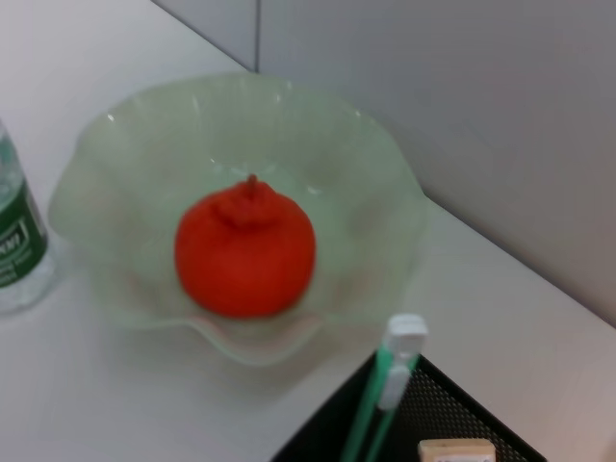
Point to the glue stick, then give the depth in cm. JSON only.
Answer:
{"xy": [393, 385], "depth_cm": 21.2}

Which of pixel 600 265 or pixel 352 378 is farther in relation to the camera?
pixel 600 265

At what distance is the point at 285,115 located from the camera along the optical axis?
420 mm

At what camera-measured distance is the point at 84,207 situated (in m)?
0.340

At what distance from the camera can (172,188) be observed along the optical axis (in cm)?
40.2

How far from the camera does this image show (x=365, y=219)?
0.390 m

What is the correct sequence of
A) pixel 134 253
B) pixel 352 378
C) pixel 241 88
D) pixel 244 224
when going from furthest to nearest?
pixel 241 88, pixel 134 253, pixel 244 224, pixel 352 378

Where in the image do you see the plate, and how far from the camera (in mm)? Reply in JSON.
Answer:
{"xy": [385, 192], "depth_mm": 383}

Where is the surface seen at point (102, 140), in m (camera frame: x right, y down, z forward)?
(-0.133, -0.058, 0.369)

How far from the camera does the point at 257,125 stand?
16.61 inches

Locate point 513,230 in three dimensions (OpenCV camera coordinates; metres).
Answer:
(0.136, -0.001, 0.402)

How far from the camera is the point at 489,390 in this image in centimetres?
34.8

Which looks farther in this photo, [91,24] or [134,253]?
[91,24]

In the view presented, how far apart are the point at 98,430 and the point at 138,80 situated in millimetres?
293

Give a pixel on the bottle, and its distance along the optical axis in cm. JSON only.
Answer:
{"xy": [14, 241], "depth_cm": 30.4}

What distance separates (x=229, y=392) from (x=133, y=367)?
56 mm

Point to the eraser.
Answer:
[458,449]

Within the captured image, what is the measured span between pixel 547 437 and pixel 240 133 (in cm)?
27.8

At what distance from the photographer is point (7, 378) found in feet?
1.049

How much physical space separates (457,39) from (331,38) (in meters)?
0.105

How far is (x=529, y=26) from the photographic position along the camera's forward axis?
0.316m
